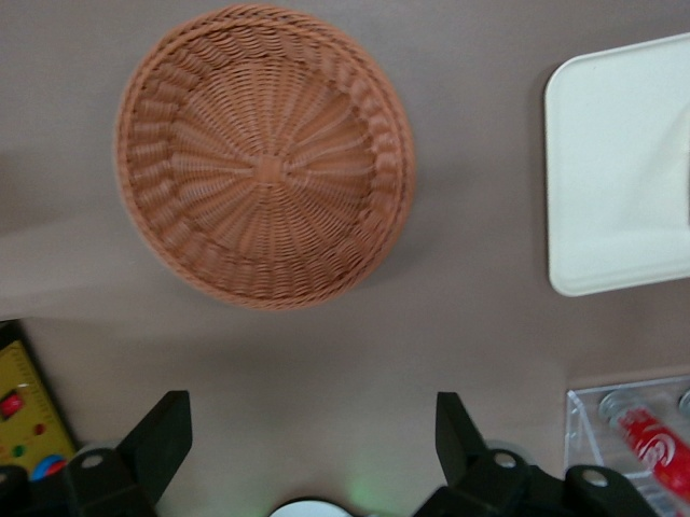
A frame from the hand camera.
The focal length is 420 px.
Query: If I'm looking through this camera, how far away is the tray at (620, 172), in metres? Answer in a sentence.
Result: Its depth is about 0.459 meters.
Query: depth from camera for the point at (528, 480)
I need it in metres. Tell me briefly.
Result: About 0.098 meters.
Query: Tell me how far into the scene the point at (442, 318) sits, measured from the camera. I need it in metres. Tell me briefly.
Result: 0.529 meters from the camera.
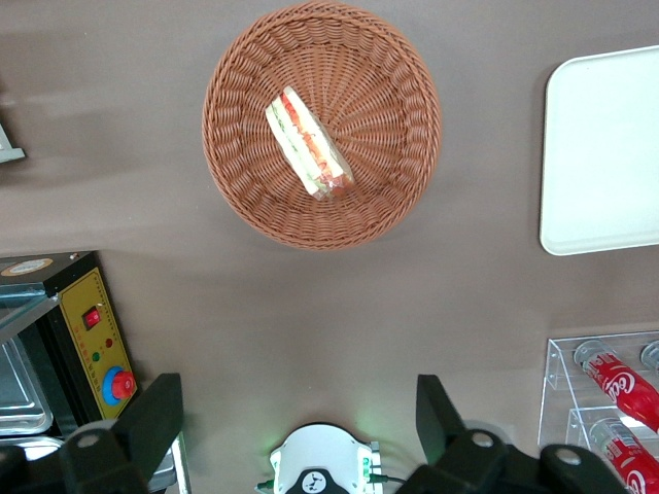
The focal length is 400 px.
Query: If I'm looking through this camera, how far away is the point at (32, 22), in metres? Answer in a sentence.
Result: Its depth is about 0.504 meters.
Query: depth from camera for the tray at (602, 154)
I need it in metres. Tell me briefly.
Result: About 0.539 meters.
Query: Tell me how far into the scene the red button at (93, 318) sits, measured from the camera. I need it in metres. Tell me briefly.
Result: 0.594 meters from the camera.
